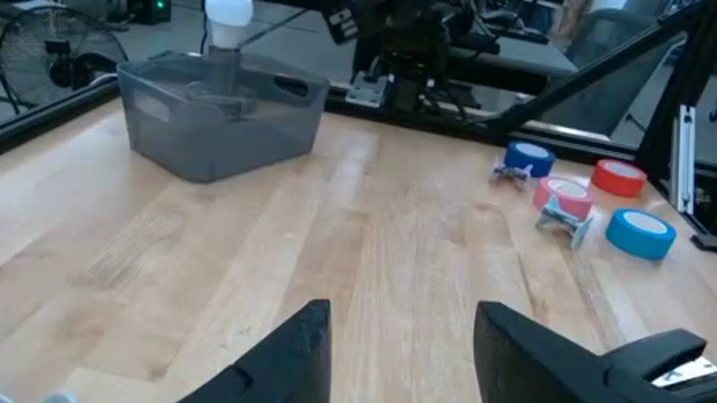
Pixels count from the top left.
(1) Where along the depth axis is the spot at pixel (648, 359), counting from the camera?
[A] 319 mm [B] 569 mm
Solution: A
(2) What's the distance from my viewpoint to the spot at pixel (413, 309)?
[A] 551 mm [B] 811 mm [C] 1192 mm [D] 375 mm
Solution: D
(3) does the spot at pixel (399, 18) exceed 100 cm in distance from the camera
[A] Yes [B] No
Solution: B
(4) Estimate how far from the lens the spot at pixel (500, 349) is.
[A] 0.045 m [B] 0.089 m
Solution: B
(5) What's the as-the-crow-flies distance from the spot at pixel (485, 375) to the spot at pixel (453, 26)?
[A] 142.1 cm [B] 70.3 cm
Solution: B
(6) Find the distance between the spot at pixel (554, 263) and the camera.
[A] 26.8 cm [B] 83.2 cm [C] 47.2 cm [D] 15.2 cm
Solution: C
